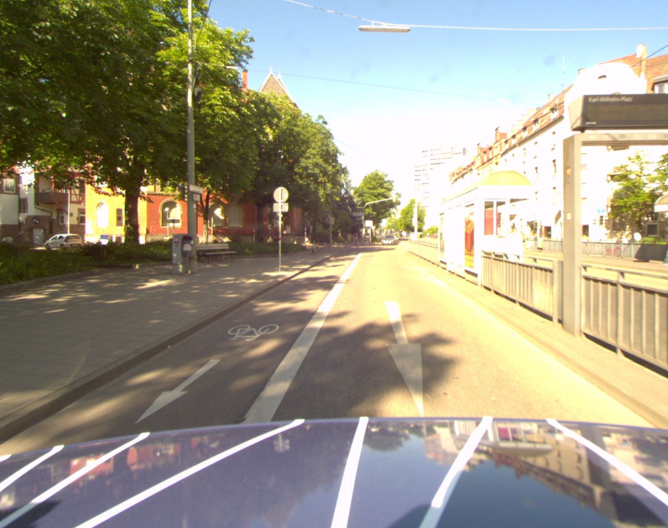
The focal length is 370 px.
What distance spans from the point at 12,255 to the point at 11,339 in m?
8.23

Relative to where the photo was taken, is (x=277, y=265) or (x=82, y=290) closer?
(x=82, y=290)

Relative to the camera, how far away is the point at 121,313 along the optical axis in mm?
7484

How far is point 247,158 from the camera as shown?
2044 centimetres

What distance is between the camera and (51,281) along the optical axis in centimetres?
1040

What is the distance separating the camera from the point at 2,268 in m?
9.50

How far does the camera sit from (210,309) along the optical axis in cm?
795

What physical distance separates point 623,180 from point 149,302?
151 feet

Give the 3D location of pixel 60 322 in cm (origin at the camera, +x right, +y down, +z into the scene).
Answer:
(-455, 95, 670)

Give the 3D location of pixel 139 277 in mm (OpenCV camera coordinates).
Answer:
(-6172, 387, 12443)

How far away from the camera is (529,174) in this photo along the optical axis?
163 feet

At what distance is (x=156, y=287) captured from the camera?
1062 cm

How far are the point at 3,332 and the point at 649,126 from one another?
376 inches

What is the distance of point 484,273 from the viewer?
848 cm

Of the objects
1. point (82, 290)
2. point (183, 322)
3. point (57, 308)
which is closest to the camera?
point (183, 322)

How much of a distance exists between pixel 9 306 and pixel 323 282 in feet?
24.9

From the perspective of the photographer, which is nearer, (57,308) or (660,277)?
(57,308)

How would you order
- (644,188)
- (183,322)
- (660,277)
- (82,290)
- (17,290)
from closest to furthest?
(183,322) < (17,290) < (82,290) < (660,277) < (644,188)

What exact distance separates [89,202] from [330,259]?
2987 cm

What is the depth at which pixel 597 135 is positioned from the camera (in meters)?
4.29

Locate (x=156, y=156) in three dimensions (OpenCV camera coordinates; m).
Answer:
(-6.96, -4.29, 14.90)

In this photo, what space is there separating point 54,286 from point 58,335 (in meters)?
5.06

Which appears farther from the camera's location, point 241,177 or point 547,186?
point 547,186
